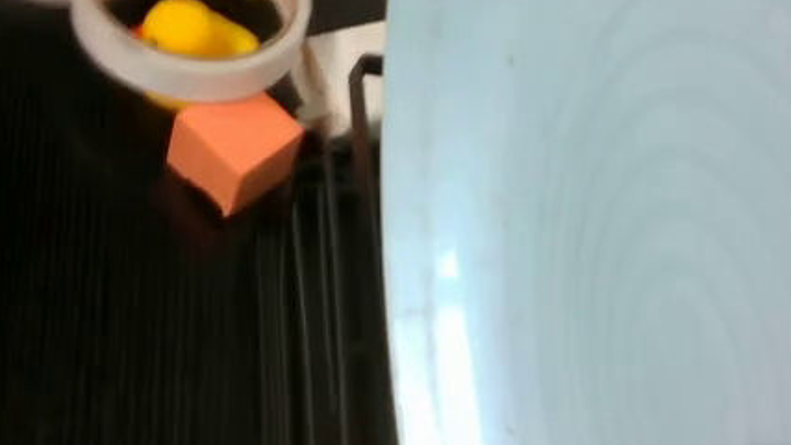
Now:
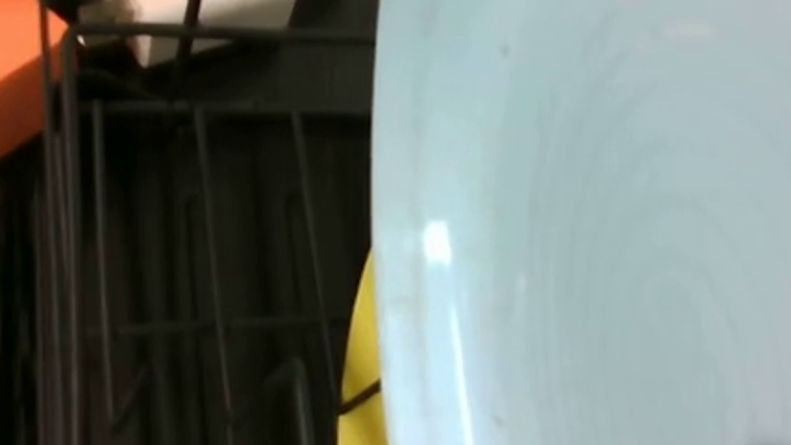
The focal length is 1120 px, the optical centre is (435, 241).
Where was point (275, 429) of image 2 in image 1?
hidden
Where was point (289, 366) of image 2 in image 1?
hidden
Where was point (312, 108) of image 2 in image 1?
hidden
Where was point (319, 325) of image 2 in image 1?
hidden
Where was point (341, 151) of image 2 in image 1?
hidden
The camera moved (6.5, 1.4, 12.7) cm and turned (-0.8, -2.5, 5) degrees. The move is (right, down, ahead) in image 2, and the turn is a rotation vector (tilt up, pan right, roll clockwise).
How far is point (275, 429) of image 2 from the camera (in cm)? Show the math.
In image 1: hidden, so can't triangulate
Depth ~ 31.8 cm
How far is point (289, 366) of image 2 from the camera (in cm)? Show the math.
In image 1: hidden, so can't triangulate
Depth ~ 32.7 cm
